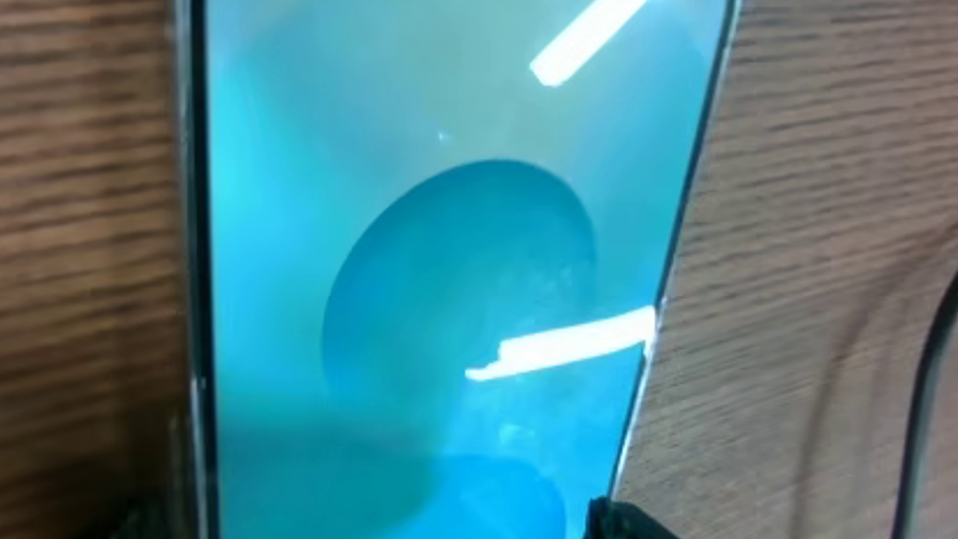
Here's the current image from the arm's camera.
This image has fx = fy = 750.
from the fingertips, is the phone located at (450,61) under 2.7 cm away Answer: No.
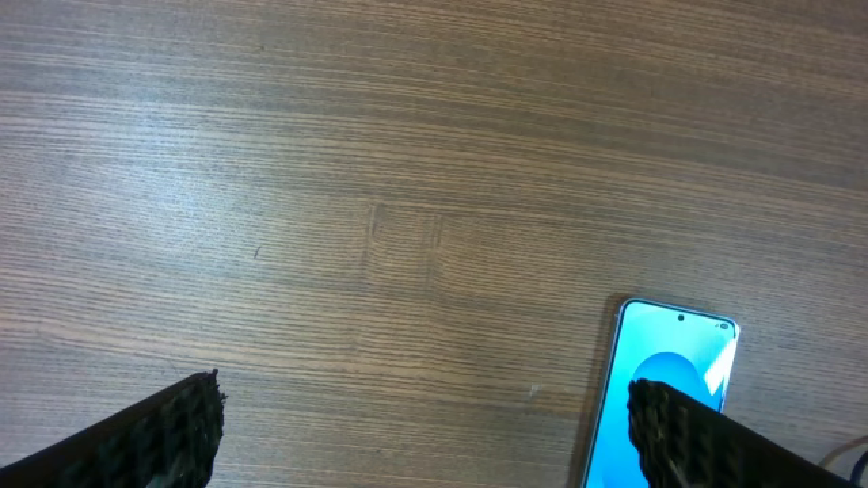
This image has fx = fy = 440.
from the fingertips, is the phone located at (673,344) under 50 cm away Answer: Yes.
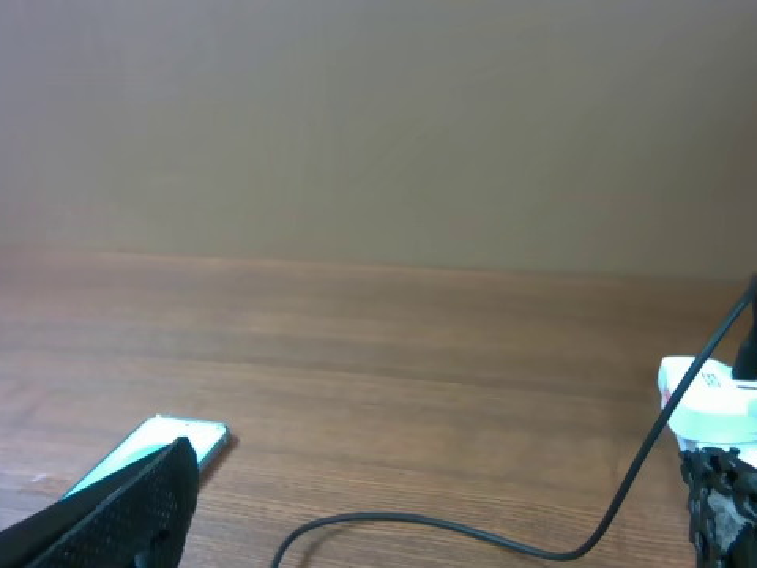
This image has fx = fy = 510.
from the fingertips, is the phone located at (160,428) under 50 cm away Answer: Yes.
